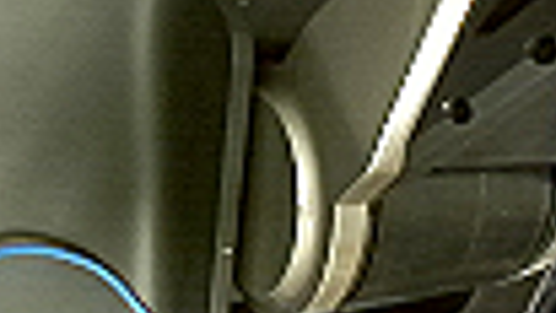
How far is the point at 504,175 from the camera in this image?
24.0cm

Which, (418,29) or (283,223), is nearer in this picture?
(418,29)

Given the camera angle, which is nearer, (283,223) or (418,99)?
(418,99)

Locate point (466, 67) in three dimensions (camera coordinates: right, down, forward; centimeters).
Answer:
(6.2, -2.9, 16.5)

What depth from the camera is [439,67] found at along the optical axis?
170 millimetres

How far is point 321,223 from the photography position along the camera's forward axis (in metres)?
0.198

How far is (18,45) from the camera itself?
8.42 inches

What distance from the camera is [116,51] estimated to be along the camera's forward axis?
0.234 meters

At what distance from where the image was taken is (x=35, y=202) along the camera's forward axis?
221mm

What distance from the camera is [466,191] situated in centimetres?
22.7

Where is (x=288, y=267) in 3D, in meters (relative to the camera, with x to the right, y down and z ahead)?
(0.005, 0.048, 0.206)

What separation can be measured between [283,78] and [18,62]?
0.390ft

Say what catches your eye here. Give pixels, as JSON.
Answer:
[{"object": "blue cable", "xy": [89, 267]}]

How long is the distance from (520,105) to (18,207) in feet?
0.693

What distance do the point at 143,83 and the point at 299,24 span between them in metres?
0.119

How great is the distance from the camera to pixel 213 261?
0.235 metres

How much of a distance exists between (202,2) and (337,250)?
5.16 inches

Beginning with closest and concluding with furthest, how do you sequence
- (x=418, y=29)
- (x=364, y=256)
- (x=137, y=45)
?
(x=418, y=29)
(x=364, y=256)
(x=137, y=45)
